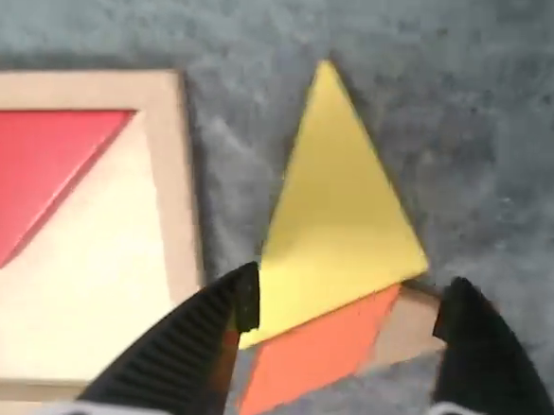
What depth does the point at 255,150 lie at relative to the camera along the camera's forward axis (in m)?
0.125

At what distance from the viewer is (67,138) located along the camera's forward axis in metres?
0.118

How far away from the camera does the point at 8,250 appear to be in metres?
0.131

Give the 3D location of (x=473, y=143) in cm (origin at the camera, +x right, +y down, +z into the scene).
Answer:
(5.6, -1.8, 12.0)

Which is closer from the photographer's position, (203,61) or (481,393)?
(481,393)

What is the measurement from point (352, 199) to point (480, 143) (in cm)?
4.0

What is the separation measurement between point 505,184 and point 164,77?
0.328 feet

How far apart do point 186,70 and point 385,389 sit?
124mm

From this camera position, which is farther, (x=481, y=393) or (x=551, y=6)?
(x=551, y=6)

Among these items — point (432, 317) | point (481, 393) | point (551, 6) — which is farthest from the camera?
point (432, 317)

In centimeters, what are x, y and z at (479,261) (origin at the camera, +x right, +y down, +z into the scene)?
(6.3, 1.7, 13.1)

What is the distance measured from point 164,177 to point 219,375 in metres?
0.056

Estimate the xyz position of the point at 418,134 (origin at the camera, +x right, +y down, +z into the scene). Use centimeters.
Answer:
(4.0, -2.1, 12.0)

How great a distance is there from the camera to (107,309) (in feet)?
0.470

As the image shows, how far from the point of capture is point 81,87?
4.48 inches

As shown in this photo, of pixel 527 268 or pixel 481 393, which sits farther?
pixel 527 268

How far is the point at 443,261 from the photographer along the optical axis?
13.2cm

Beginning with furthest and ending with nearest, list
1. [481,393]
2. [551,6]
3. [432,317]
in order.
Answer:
[432,317] → [551,6] → [481,393]

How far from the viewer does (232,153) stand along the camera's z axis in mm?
126

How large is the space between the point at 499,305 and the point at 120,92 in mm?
131

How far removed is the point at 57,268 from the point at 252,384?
0.242 feet

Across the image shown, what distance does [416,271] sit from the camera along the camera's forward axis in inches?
4.99

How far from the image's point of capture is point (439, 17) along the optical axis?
0.110m
